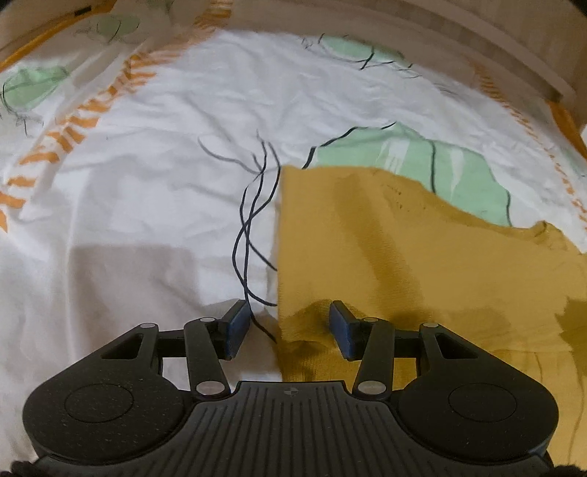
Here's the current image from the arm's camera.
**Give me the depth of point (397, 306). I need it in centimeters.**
14.5 centimeters

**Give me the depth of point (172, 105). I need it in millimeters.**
257 millimeters

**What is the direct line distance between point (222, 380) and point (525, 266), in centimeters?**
25.6 centimeters

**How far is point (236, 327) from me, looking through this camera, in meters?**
0.115 meters

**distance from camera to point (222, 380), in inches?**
2.5 inches

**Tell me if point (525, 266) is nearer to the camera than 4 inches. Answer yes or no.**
No

